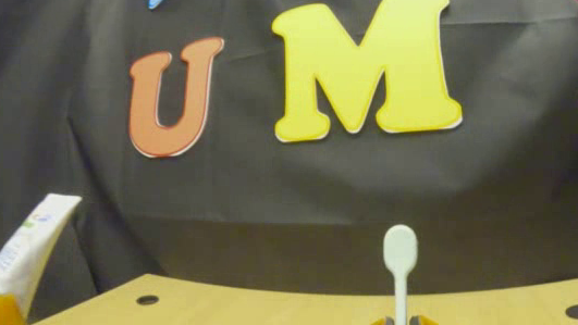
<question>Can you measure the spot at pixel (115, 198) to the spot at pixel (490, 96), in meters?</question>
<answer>0.857 m</answer>
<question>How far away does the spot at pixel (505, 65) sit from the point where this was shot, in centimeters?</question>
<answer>50.0 cm</answer>
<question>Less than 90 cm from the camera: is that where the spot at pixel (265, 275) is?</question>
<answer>Yep</answer>
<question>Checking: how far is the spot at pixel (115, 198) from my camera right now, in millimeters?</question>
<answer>790 mm</answer>
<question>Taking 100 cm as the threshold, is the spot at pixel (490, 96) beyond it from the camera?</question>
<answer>Nope</answer>
